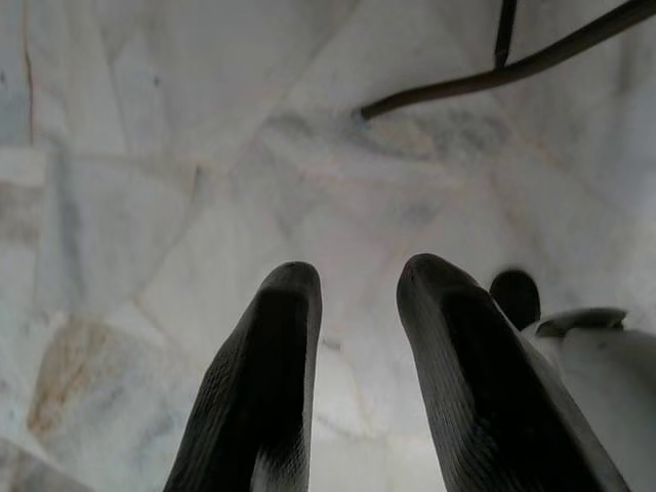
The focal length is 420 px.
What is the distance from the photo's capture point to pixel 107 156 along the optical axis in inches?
32.94

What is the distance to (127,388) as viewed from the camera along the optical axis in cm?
80.6

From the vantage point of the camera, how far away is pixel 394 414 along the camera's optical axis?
0.66 metres

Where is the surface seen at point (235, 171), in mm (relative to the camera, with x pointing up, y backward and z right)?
(130, -743, -170)

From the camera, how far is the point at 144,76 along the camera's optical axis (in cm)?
82.4

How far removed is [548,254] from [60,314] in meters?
0.91

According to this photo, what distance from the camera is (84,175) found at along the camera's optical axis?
0.85 m

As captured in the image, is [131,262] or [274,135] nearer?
[274,135]

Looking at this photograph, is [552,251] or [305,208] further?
[305,208]

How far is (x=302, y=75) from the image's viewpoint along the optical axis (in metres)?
0.72

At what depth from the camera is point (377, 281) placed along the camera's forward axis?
67.1 centimetres

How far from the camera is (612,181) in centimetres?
59.5

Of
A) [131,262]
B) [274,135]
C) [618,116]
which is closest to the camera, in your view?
[618,116]

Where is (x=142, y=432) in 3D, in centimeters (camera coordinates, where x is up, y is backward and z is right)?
(-35.7, -79.6, -36.0)

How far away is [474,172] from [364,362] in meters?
0.34

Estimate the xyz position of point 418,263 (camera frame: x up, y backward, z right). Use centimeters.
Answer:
(-0.4, -9.3, 1.9)

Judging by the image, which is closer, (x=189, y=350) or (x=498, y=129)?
(x=498, y=129)

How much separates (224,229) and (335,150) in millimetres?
241

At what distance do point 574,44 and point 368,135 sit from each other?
0.33 m

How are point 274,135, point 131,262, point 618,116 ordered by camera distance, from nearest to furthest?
point 618,116, point 274,135, point 131,262

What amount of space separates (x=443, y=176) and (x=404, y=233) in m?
0.10

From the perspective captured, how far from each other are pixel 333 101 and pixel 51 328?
728 millimetres

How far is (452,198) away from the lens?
64.4 cm
